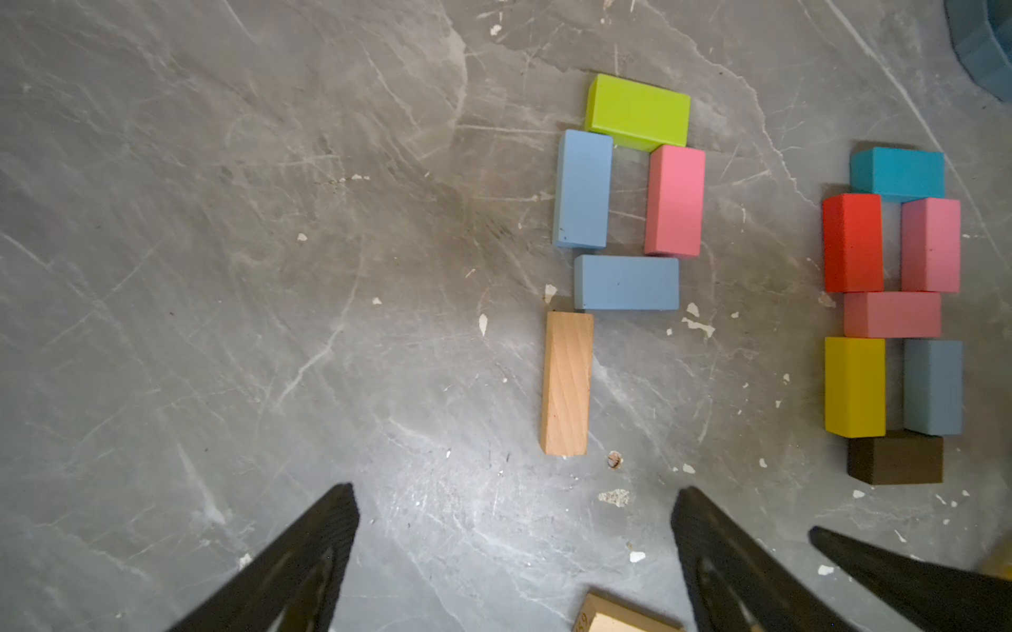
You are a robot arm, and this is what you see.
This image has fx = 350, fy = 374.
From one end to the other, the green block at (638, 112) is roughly 6.3 centimeters.
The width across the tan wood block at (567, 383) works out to 2.7 centimeters.
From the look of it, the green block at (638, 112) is 20.7 centimeters from the camera.
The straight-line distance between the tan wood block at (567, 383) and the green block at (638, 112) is 15.4 centimeters.
